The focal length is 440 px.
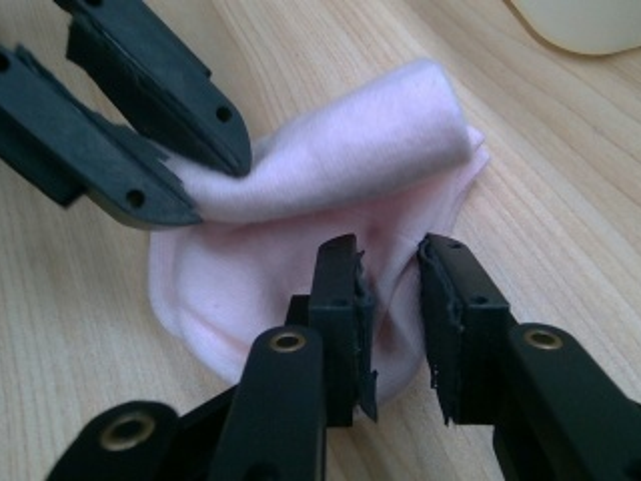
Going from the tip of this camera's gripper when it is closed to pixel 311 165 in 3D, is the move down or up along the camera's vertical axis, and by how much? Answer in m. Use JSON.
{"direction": "up", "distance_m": 0.020}

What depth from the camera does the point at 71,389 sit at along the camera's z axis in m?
0.112

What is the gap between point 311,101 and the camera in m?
0.153

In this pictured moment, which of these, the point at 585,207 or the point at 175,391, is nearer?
the point at 175,391

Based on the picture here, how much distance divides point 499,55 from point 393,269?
0.382 feet

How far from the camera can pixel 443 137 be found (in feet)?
0.220

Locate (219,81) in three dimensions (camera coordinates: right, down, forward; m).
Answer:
(-0.036, -0.057, 0.158)

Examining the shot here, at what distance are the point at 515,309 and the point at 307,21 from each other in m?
0.133

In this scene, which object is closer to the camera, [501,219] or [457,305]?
[457,305]

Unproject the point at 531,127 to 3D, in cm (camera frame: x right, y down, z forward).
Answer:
(7.4, -4.0, 14.8)

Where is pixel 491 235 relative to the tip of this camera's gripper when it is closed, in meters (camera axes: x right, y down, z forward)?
(0.035, -0.008, 0.018)

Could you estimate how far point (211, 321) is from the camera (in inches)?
3.73

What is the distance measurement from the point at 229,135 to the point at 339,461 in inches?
3.07

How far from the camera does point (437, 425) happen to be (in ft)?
0.347

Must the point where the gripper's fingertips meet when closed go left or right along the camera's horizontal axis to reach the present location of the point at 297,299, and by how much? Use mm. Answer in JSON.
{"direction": "left", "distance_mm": 21}

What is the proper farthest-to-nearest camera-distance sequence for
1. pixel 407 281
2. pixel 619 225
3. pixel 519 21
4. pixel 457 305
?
pixel 519 21 → pixel 619 225 → pixel 407 281 → pixel 457 305

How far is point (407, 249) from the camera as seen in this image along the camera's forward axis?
0.097 m

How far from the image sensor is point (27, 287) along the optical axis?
124mm

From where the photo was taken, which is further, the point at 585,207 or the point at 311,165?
the point at 585,207

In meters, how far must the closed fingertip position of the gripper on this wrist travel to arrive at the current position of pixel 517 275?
0.042

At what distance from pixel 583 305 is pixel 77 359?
0.137 meters

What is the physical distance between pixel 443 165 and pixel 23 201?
0.127 meters

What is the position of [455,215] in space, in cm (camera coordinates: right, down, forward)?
(4.2, -0.8, 13.1)

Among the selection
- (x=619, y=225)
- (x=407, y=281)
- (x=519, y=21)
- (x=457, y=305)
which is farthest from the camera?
(x=519, y=21)

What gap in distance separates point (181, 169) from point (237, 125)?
0.048 feet

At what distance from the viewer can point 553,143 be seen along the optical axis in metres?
0.144

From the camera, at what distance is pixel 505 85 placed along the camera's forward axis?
15.7 cm
